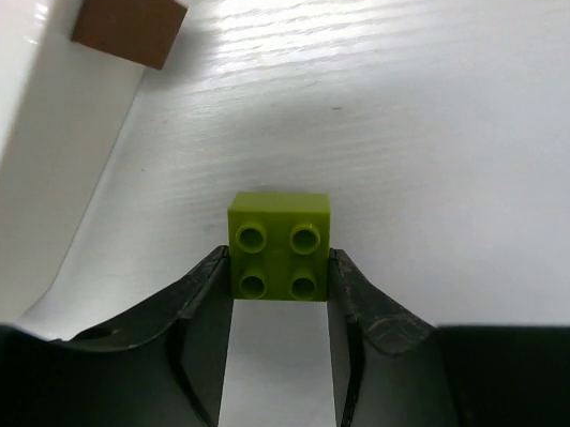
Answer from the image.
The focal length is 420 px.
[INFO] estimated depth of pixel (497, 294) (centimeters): 18.7
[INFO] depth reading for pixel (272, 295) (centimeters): 14.0
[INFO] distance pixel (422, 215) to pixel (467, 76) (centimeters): 5.8
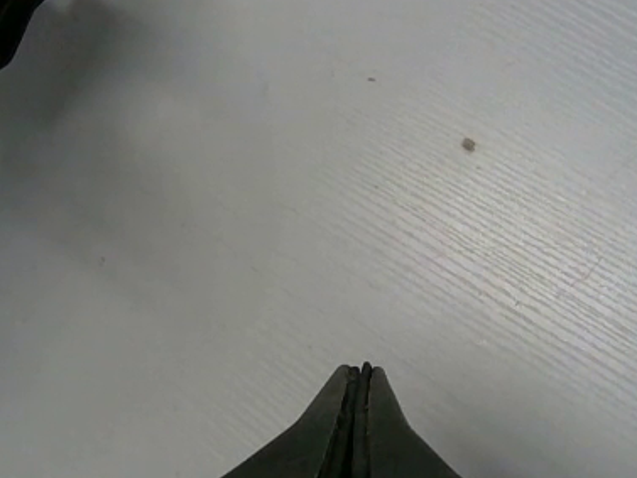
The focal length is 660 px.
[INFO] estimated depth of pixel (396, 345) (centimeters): 28.7
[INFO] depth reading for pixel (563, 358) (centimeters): 26.3
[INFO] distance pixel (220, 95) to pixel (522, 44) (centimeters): 14.5
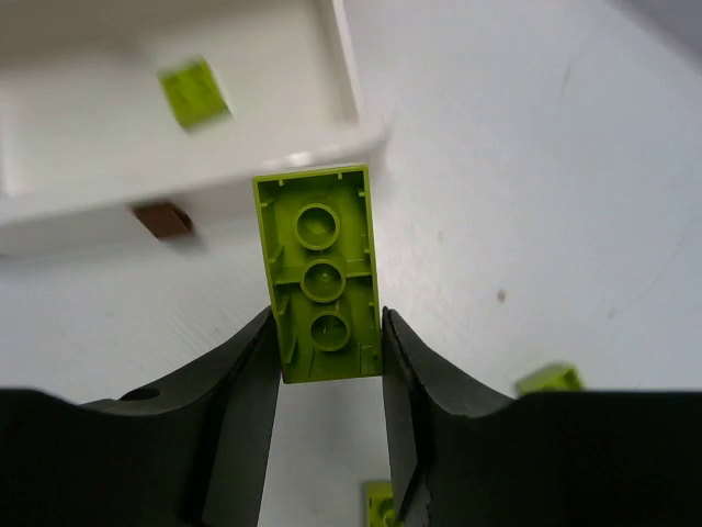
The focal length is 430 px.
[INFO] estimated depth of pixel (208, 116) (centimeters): 27.8
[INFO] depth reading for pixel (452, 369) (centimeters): 9.3
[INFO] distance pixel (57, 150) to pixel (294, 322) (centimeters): 24.5
